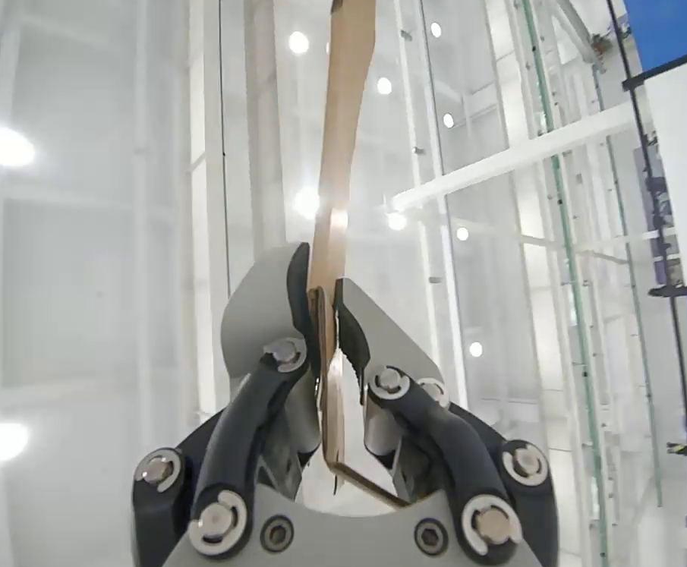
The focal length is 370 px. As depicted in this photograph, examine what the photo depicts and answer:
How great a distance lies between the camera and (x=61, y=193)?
12.091ft

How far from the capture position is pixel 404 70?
5010 mm

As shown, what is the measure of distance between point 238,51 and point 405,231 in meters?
3.400

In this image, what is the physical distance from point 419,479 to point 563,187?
608.3 cm

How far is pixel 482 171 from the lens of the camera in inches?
153.69

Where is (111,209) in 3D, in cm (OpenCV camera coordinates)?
(-257.9, -82.0, 400.5)

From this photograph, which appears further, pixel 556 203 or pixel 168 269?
pixel 556 203

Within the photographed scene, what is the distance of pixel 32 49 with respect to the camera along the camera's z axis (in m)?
3.555

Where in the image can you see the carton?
(348, 123)

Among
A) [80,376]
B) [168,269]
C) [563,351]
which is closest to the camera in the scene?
[80,376]

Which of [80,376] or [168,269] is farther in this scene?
[168,269]

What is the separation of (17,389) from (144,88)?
357.5 centimetres

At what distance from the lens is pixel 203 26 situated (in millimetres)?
4462

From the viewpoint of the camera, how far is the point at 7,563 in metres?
2.485

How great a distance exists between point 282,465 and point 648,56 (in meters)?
3.300

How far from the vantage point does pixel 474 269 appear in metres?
5.321

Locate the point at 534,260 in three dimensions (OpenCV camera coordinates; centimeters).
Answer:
(285.7, -34.2, 534.5)

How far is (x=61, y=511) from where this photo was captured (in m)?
2.793
